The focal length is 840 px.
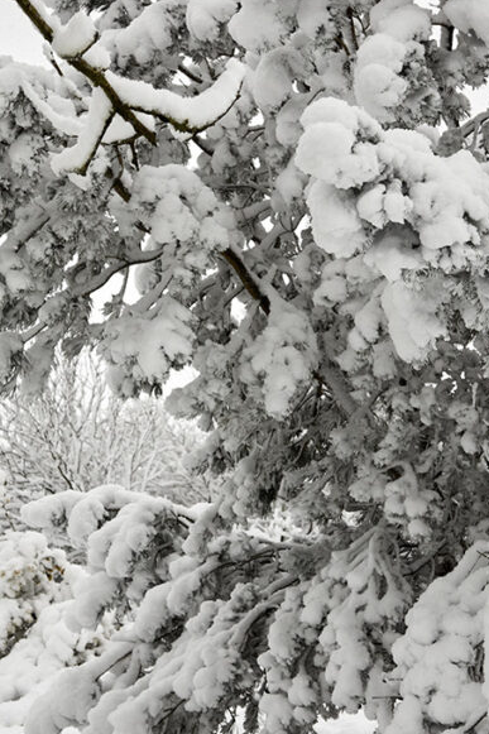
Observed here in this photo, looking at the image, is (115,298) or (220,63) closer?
(115,298)

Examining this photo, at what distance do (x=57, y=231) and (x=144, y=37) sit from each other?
144 centimetres

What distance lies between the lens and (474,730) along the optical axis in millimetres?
3078

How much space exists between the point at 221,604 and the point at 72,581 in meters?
6.33

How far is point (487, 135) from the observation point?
4.23 meters

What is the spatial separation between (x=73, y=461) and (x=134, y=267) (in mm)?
13157

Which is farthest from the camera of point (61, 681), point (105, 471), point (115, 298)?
point (105, 471)

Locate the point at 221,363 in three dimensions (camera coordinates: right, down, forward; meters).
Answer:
(-0.10, -0.02, 3.93)

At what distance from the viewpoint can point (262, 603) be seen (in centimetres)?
445

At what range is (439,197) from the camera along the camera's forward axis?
2330 millimetres

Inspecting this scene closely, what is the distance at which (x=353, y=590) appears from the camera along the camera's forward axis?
3864mm

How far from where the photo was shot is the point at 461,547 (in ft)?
13.5

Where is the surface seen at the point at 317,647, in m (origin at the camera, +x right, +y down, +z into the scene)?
(0.36, 1.37, 4.06)

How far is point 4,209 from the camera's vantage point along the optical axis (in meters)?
3.50

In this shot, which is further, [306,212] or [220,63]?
[220,63]

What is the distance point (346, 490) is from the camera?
431cm

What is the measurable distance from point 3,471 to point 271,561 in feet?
34.7

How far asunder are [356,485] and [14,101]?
7.04 feet

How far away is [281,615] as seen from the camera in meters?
4.15

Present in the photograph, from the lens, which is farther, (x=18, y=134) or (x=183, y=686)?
(x=183, y=686)

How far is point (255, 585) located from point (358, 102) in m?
2.63

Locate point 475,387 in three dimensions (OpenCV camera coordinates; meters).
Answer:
(1.01, 0.09, 3.65)

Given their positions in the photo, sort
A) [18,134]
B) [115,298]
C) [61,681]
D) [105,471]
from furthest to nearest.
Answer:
[105,471]
[61,681]
[115,298]
[18,134]
